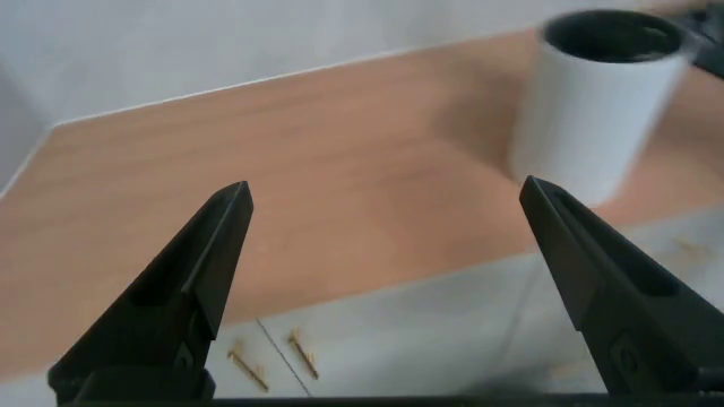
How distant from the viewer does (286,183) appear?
1.938ft

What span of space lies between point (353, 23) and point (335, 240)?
559 mm

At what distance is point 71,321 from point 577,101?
0.657 metres

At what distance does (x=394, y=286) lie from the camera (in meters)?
0.444

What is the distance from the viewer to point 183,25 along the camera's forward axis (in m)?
0.751

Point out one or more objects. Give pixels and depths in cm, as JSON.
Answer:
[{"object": "cabinet fronts", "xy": [373, 346], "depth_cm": 59.5}]

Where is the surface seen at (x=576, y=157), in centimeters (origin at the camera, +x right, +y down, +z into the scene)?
(25.7, -5.8, 44.0)

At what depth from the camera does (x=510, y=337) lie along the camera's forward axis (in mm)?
736

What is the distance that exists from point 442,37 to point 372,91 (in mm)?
266

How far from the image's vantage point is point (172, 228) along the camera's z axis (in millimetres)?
549

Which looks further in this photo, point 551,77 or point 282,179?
point 282,179

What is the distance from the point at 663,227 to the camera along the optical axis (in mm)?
532

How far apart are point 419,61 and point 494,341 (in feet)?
2.044

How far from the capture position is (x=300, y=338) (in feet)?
1.652

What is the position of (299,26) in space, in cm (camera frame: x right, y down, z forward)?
(-13.8, -39.2, 80.1)

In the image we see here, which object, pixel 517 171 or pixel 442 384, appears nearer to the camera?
pixel 517 171

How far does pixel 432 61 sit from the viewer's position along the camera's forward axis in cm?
83.1
